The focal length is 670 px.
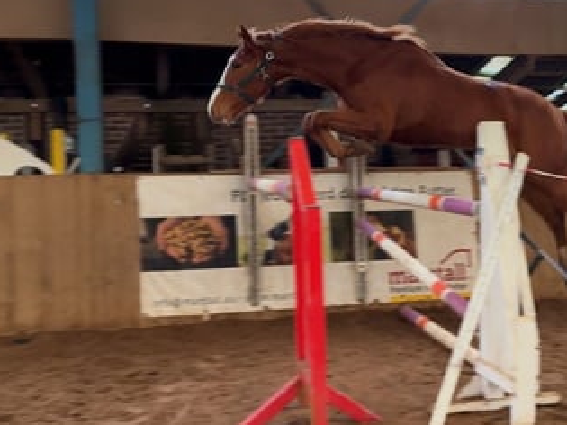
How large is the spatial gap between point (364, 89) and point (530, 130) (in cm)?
107

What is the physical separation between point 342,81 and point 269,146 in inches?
146

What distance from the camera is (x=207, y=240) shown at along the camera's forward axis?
4832mm

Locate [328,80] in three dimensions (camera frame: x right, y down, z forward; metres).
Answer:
(0.26, -0.71, 3.63)

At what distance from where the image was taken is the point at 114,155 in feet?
24.3

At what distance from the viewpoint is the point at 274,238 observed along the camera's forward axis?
15.6 feet

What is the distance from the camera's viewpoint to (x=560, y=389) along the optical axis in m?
3.23

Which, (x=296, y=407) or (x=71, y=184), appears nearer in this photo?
(x=296, y=407)

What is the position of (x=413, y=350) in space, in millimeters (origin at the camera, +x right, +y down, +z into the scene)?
(811, 850, 4092)

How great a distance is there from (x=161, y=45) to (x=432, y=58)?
3250mm

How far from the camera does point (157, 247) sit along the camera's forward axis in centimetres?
488

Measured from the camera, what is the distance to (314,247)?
8.22 ft

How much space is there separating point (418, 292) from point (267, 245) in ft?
3.61

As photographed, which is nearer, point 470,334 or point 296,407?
point 470,334

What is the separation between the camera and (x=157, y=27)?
585 cm

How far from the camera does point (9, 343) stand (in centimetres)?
476

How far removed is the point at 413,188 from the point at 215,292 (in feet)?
5.19

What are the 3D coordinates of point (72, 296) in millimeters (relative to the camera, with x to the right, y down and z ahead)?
(-1355, 561, 4935)

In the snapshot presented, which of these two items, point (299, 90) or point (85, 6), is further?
point (299, 90)

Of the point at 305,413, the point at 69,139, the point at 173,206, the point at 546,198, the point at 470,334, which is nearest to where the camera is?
the point at 470,334

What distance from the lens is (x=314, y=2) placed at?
18.0ft

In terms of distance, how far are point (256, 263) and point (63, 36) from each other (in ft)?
8.45

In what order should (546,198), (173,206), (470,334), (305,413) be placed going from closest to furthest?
(470,334), (305,413), (546,198), (173,206)
